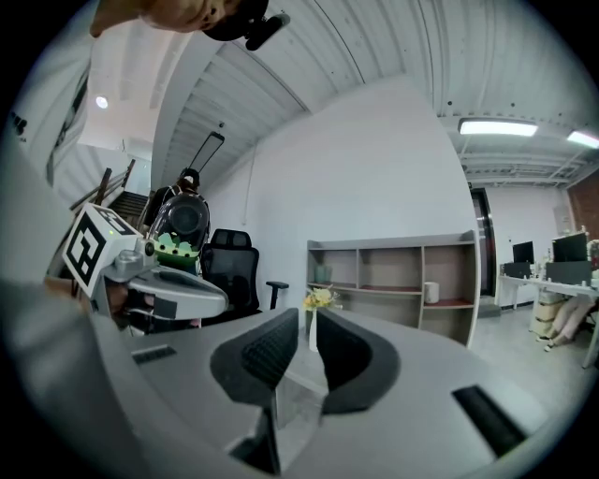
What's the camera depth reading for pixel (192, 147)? 1.65 meters.
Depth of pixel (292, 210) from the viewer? 1.15 meters or so.
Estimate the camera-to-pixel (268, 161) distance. About 1.48 meters.
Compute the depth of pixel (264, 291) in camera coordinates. 1.23 meters.
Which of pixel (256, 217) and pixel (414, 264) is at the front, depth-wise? Pixel (414, 264), I think.
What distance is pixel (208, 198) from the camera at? About 2.62 meters.
